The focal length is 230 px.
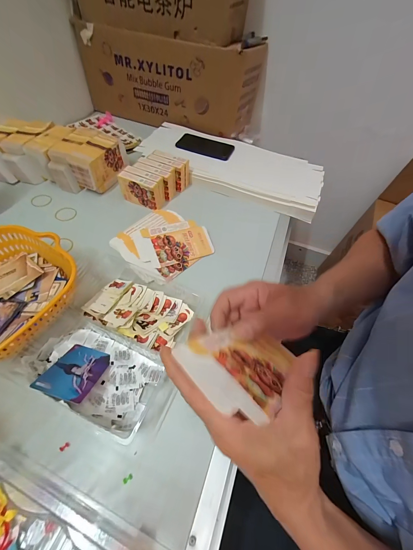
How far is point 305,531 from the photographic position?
0.582 ft

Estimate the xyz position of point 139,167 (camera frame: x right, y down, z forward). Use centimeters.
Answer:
(-15.5, -24.8, 53.6)

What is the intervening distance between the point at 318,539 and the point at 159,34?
1.029m

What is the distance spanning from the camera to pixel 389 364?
23.1cm

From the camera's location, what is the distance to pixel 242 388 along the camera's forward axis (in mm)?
175

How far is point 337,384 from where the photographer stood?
11.99 inches

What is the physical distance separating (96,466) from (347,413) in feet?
1.007

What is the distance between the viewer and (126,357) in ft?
1.143

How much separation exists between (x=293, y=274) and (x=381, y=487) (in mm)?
1230

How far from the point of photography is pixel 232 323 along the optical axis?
27.2cm

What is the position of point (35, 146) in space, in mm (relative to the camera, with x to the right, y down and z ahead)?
(-388, -293, 527)

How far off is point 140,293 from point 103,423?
19.0 cm

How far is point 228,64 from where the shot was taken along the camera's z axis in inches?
25.00

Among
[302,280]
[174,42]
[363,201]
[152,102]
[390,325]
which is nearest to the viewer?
[390,325]

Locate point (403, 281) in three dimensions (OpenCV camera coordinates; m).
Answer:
(0.207, 0.007, 0.244)

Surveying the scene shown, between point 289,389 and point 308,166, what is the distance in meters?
0.706

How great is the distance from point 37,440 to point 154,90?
89.7 cm

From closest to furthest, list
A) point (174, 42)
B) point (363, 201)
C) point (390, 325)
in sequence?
1. point (390, 325)
2. point (174, 42)
3. point (363, 201)

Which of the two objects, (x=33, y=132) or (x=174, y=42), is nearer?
(x=33, y=132)

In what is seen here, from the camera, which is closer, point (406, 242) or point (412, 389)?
point (412, 389)

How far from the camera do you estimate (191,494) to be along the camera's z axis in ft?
0.854

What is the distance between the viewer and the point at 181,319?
0.382 m

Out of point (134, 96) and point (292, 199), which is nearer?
point (292, 199)
